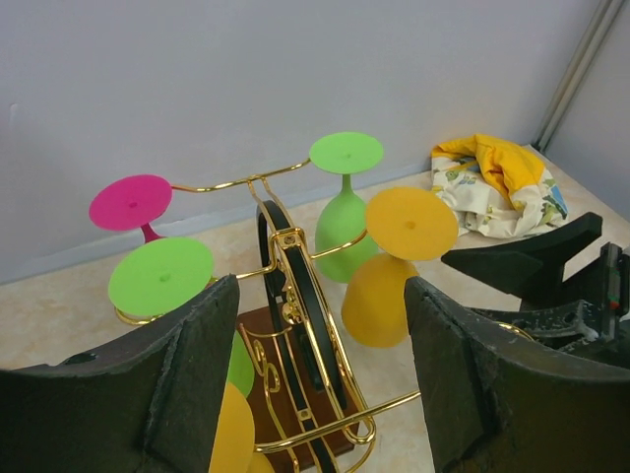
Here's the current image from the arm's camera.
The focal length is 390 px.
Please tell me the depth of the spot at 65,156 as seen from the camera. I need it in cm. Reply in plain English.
In camera coordinates, the spot at 65,156 has a depth of 53.0cm.
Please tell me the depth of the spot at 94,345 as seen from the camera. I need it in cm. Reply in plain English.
In camera coordinates, the spot at 94,345 has a depth of 52.9cm.
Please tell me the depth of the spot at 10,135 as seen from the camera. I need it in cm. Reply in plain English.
In camera coordinates, the spot at 10,135 has a depth of 48.5cm.
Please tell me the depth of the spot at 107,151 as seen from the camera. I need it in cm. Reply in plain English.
In camera coordinates, the spot at 107,151 has a depth of 54.8cm.
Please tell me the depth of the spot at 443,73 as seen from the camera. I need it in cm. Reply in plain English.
In camera coordinates, the spot at 443,73 has a depth of 66.8cm.
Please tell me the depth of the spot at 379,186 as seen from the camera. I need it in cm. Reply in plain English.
In camera coordinates, the spot at 379,186 has a depth of 75.9cm.
